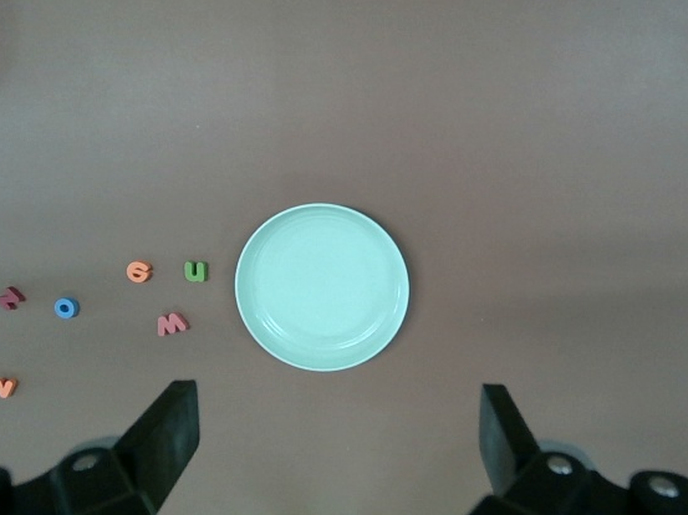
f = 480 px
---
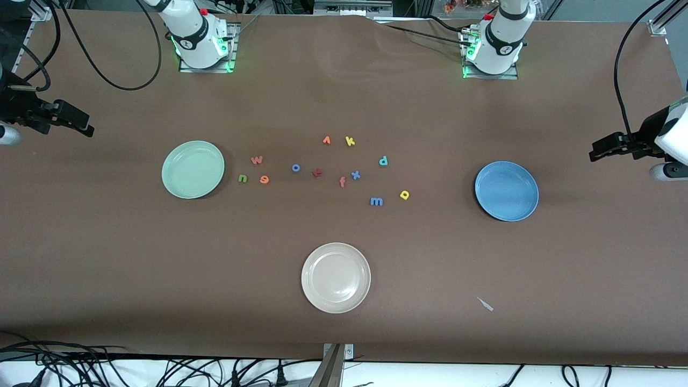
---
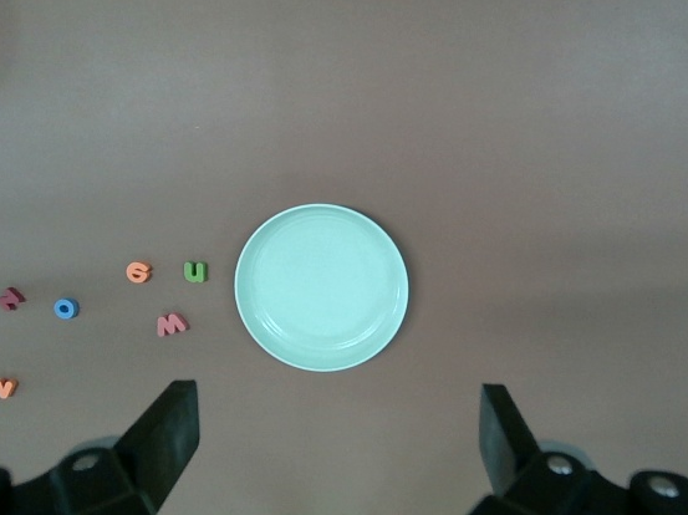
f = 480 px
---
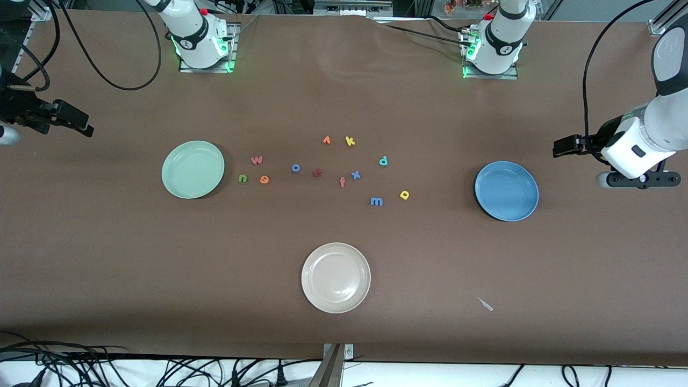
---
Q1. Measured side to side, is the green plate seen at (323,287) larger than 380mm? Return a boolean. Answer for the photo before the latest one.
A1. false

